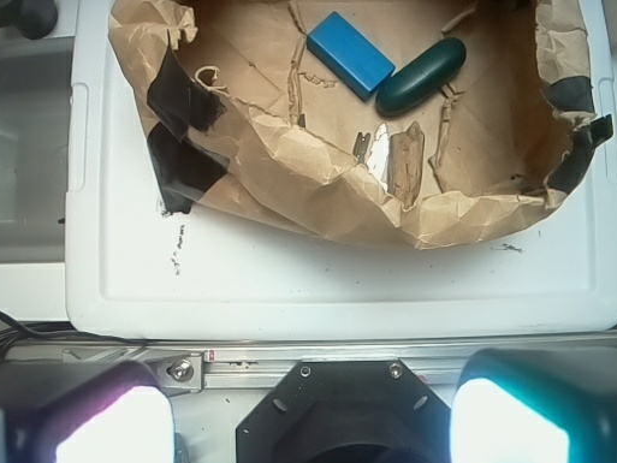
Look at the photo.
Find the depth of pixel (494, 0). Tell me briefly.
28.3 centimetres, roughly.

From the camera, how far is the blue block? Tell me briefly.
Close to 27.5 centimetres.

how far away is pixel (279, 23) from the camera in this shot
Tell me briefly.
Somewhere near 28.4 centimetres.

